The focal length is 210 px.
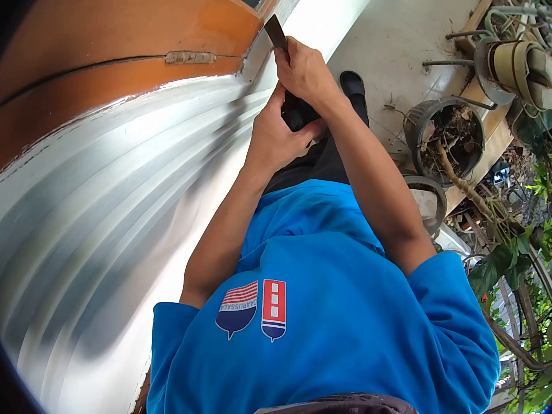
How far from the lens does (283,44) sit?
24.2 centimetres

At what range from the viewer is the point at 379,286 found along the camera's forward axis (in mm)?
205

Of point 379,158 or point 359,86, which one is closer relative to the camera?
point 379,158

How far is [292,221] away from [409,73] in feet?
3.358

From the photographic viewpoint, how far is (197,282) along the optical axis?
1.031 ft

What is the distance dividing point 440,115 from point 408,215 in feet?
2.018

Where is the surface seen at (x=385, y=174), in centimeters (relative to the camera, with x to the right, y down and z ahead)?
(14.2, -4.1, 24.7)

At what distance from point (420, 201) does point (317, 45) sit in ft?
2.121

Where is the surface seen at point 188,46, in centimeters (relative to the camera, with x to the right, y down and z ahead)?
(-8.8, -15.0, 14.7)

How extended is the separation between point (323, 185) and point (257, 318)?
30.1 centimetres

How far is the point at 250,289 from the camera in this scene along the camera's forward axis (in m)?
0.240

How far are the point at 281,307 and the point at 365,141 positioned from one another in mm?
221

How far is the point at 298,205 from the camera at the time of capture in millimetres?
391

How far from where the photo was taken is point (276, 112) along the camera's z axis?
26.2 centimetres

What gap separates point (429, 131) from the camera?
58.2 centimetres

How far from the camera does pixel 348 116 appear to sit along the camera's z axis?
0.234 metres

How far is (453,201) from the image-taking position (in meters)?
0.945

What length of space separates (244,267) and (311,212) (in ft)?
0.497

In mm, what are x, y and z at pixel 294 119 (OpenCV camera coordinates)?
(24, -118, 270)
